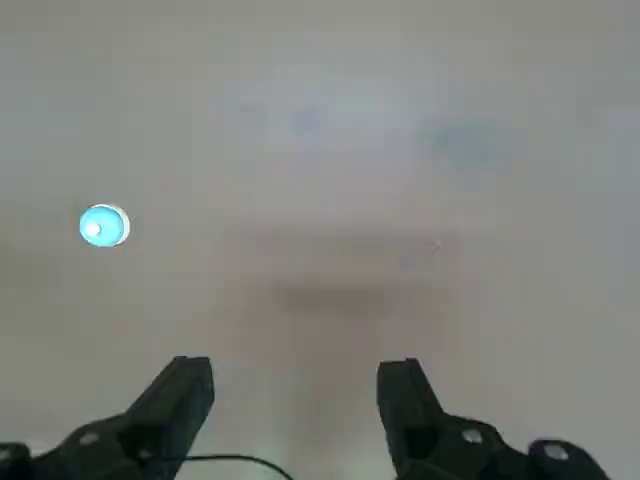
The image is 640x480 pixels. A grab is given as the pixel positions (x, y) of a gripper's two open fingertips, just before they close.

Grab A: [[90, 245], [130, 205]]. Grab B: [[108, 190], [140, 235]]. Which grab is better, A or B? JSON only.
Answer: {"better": "A", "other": "slips"}

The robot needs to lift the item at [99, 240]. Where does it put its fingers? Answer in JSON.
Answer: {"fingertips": [[97, 197], [119, 250]]}

